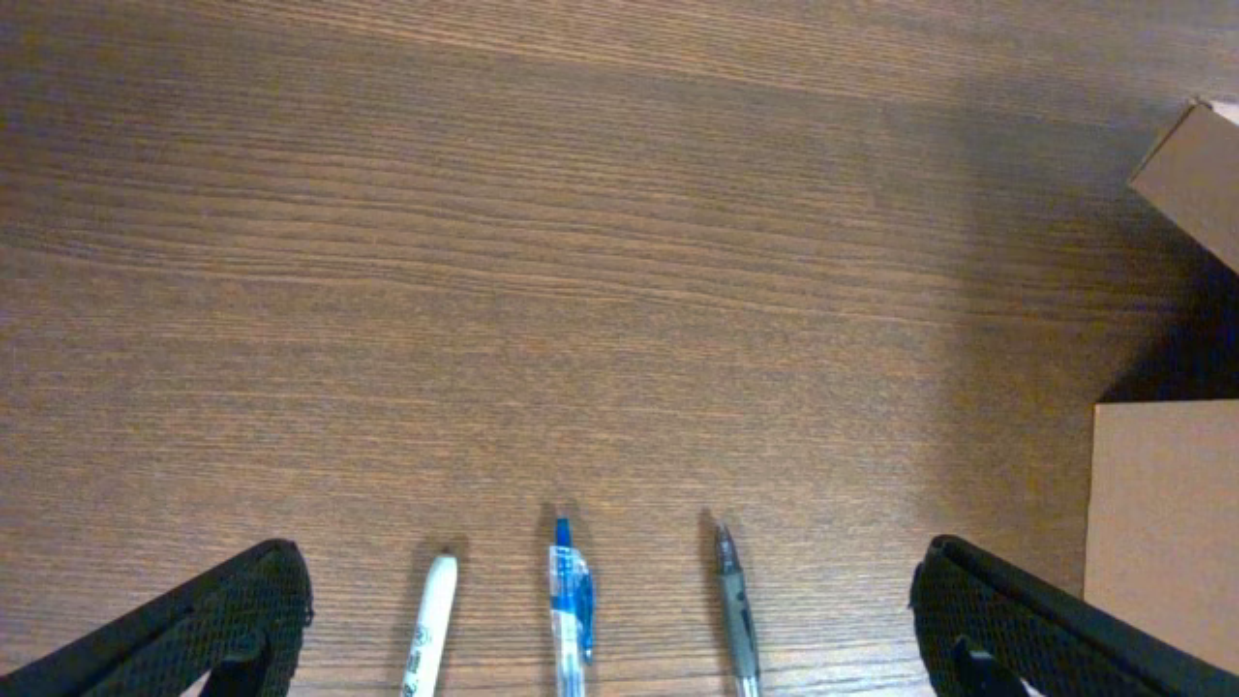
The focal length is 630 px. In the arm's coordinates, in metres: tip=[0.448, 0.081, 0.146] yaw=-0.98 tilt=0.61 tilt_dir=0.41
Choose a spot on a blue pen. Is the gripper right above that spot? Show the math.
Blue pen: at (570, 572)
Spot straight below the gripper: (568, 491)
Gap right in the picture ≈ 0.001 m
Gap up in the picture ≈ -0.029 m
Picture right, in the arm's axes = (cos(yaw), sin(yaw)) = (cos(-0.98), sin(-0.98)) = (0.557, -0.830)
Picture up, in the arm's axes = (-sin(yaw), cos(yaw)) = (0.830, 0.557)
Move = gap right × picture right + gap up × picture up = 0.001 × (0.557, -0.830) + (-0.029) × (0.830, 0.557) = (-0.024, -0.017) m
Target = tip + move = (0.448, 0.081) + (-0.024, -0.017) = (0.424, 0.064) m
Length of the move = √((-0.024)² + (-0.017)²) = 0.029 m
Lined up (within 0.02 m)? 0.029 ≥ 0.02, so no
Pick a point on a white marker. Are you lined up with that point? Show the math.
White marker: at (440, 579)
Spot straight below the gripper: (568, 491)
Gap right in the picture ≈ -0.046 m
Gap up in the picture ≈ -0.031 m
Picture right, in the arm's axes = (cos(yaw), sin(yaw)) = (cos(-0.98), sin(-0.98)) = (0.557, -0.830)
Picture up, in the arm's axes = (-sin(yaw), cos(yaw)) = (0.830, 0.557)
Move = gap right × picture right + gap up × picture up = -0.046 × (0.557, -0.830) + (-0.031) × (0.830, 0.557) = (-0.051, 0.021) m
Target = tip + move = (0.448, 0.081) + (-0.051, 0.021) = (0.397, 0.102) m
Length of the move = √((-0.051)² + 0.021²) = 0.055 m
Lined up (within 0.02 m)? 0.055 ≥ 0.02, so no
